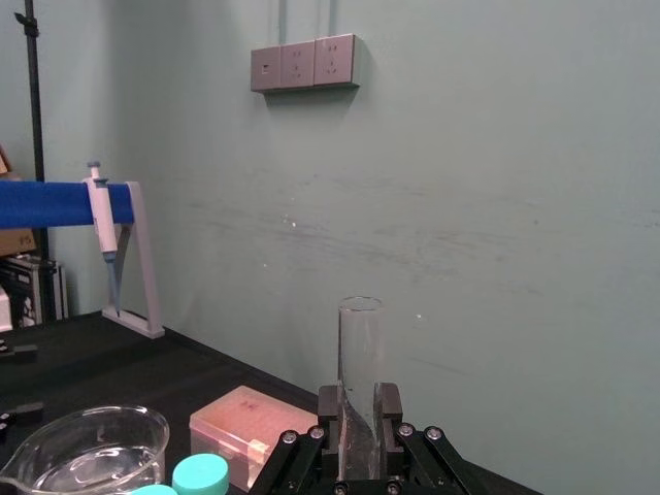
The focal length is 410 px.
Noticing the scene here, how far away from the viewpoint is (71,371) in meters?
0.601

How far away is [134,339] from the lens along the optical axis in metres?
0.724

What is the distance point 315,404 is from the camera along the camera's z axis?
56.9 centimetres

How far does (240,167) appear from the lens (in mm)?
1006

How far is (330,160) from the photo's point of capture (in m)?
0.861

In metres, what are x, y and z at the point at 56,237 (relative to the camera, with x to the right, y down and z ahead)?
(-1.120, -0.066, 1.623)

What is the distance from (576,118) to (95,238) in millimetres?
1495

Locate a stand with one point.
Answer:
(147, 264)

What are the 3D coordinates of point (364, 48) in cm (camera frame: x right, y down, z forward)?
(5.9, -39.9, 78.6)

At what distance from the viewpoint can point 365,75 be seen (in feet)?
2.596

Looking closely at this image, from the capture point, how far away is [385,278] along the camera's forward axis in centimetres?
82.5

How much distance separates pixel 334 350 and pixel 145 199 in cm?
77.0

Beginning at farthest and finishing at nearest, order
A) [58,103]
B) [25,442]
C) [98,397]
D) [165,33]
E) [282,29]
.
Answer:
1. [58,103]
2. [165,33]
3. [282,29]
4. [98,397]
5. [25,442]

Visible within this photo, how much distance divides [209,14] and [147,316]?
0.756 metres

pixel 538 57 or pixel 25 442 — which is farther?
pixel 538 57

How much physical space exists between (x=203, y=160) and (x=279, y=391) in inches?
28.11

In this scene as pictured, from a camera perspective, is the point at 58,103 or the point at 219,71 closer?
the point at 219,71

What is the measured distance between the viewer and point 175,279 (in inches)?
47.76
